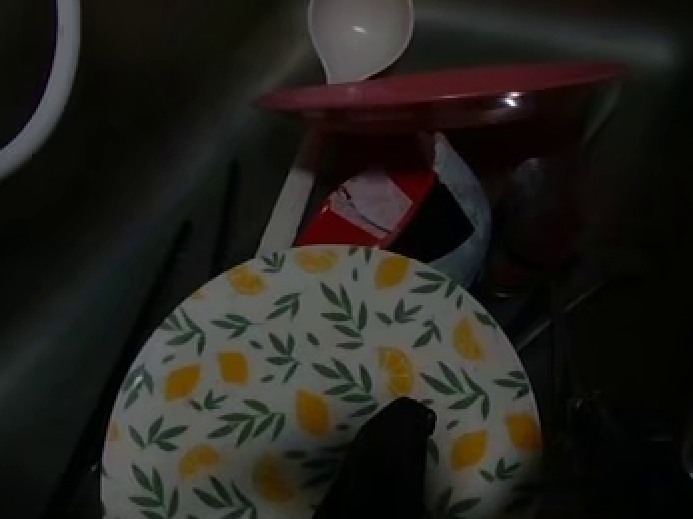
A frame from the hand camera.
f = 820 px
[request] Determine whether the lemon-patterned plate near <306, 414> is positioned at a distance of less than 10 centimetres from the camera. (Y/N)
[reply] N
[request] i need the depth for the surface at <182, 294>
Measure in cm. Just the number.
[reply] 45.1
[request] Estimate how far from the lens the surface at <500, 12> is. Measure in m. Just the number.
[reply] 0.548
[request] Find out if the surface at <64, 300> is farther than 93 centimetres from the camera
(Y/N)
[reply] N
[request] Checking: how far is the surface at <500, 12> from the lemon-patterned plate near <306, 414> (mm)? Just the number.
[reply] 328
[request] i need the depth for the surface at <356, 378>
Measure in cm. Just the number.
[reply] 35.3
